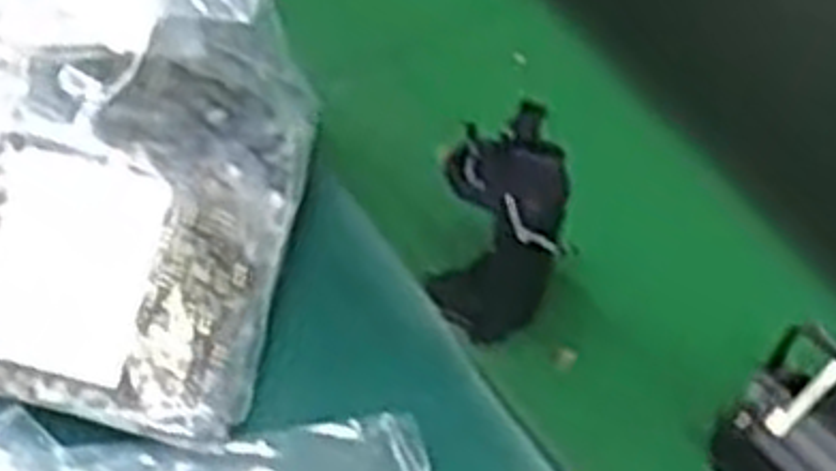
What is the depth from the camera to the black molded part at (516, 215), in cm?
51.7
